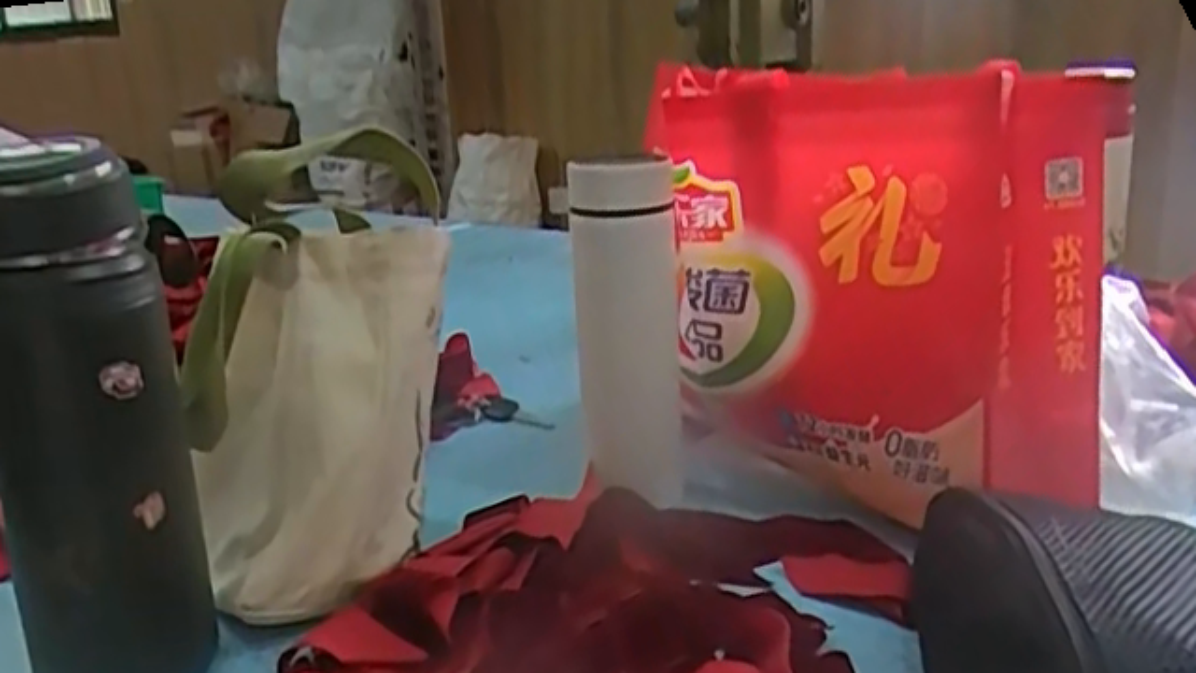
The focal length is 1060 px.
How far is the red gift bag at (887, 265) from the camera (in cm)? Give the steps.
Edge pixels: (644, 134), (1130, 134)
True size: about 29.2 cm
Apparent size = 1130 - 644 = 486 px
Distance from the camera = focal length * true size / apparent size = 1060 * 29.2 / 486 = 63.7 cm
